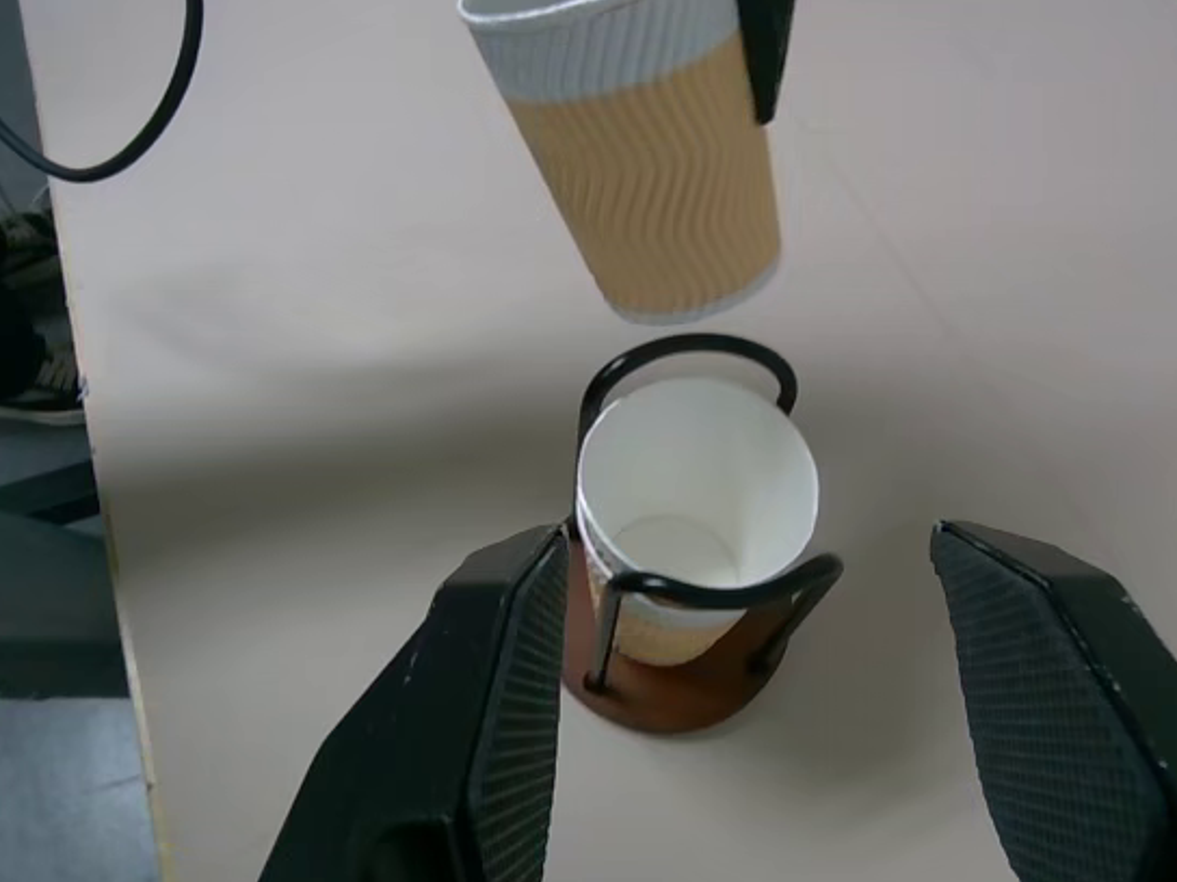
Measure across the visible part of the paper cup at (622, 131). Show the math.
Real span ≈ 5.5 cm
Opposite edges: (532, 150), (752, 106)
Span in pixels = √((752 − 532)² + (150 − 106)²) = 224 px
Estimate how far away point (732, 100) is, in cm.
20.2
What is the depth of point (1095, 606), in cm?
7.5
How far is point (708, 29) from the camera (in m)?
0.186
